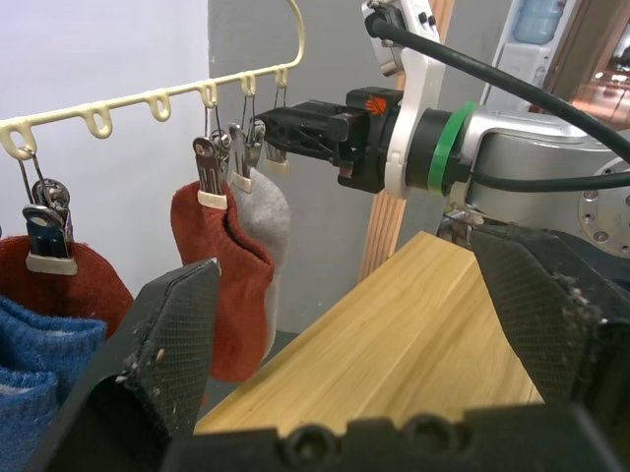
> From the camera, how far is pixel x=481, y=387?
Around 41.0 cm
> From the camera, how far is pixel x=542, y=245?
Around 8.0 cm
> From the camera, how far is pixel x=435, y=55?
Around 16.3 cm
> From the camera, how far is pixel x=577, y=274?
Around 7.0 cm
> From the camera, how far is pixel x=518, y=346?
Around 8.6 cm
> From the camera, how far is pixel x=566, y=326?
Around 6.7 cm
